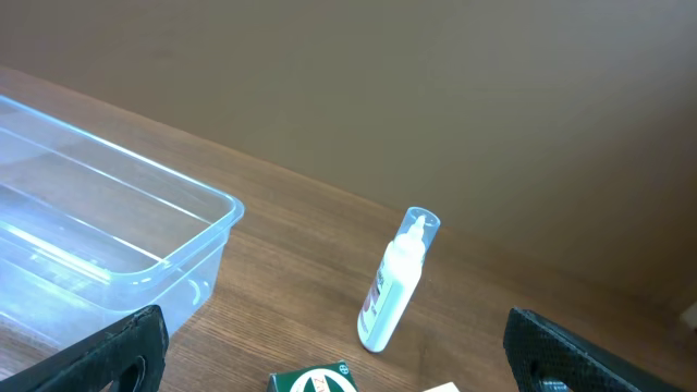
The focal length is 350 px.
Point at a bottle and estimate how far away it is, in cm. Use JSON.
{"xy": [395, 282], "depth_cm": 29.7}
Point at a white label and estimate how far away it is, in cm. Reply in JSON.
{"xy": [371, 309], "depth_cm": 32.4}
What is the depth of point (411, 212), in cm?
30.9
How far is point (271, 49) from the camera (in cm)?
56.0
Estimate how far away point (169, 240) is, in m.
0.344
